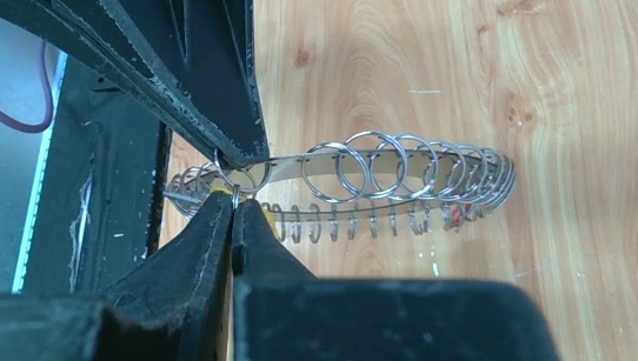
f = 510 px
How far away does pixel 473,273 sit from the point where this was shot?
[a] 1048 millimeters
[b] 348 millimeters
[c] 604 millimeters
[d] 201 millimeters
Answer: [b]
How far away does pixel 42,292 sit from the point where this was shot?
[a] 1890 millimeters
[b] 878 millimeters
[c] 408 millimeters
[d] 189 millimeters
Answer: [c]
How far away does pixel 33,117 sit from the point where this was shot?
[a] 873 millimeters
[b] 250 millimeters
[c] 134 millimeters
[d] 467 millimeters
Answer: [d]
